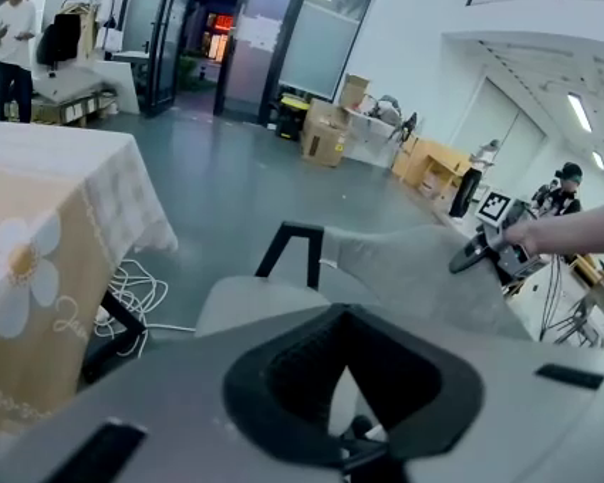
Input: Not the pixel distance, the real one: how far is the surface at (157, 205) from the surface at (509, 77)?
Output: Measured in 3D, the distance from the surface at (157, 205) to the surface at (509, 77) is 5314 mm.
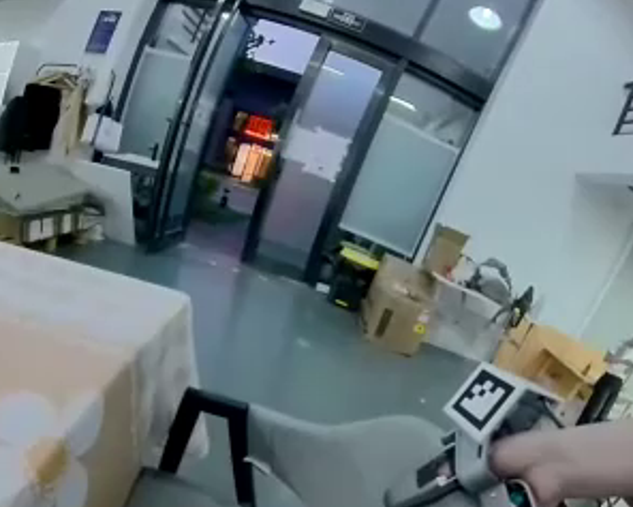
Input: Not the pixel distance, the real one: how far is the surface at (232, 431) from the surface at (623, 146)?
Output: Measured in 3D, the distance from the surface at (232, 431) to the surface at (623, 146) is 3861 mm.
